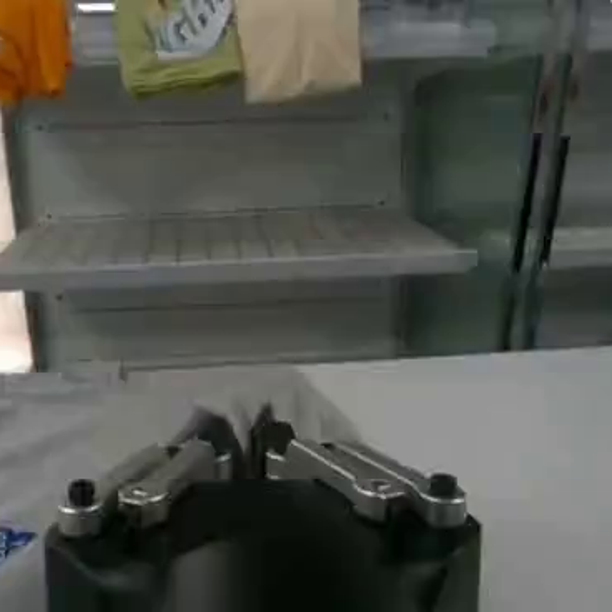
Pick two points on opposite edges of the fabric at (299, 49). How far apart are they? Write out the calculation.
Real size: about 18.7 cm
Endpoints: (242, 52), (360, 46)
Size in pixels = sqrt((360 - 242)^2 + (52 - 46)^2) = 118 px
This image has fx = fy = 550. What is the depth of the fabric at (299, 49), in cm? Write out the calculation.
Distance = focal length * real size / size in pixels = 550 * 18.7 / 118 = 87.2 cm
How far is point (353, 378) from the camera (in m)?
0.440
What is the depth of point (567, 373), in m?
0.435
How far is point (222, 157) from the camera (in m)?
1.280
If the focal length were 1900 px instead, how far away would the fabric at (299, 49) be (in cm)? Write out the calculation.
Distance = focal length * real size / size in pixels = 1900 * 18.7 / 118 = 301.1 cm
